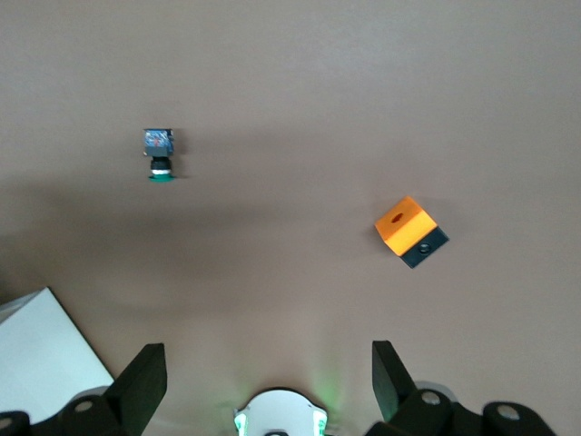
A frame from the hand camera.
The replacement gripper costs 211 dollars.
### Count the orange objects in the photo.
One

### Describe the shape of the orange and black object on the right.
It is a rectangular block.

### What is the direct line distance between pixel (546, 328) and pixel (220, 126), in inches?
Approx. 27.2 inches

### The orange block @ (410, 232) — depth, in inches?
Approx. 20.0 inches

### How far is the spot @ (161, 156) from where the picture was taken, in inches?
Approx. 20.7 inches

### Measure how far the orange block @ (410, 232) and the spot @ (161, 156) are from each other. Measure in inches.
Approx. 15.2 inches

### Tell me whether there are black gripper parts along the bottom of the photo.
Yes, black gripper parts are visible at the bottom.

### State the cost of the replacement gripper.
211 dollars

